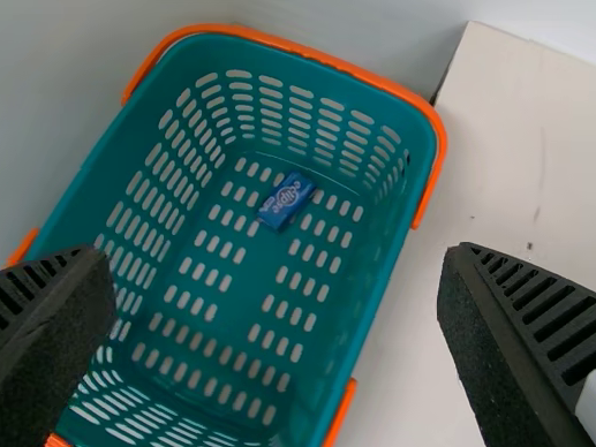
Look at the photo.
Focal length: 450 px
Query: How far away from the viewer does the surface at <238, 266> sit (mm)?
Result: About 546 mm
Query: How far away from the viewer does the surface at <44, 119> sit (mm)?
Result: About 447 mm
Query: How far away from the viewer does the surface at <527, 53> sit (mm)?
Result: About 478 mm
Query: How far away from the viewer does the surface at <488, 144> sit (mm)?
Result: About 444 mm
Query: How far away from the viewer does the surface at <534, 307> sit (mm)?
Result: About 87 mm
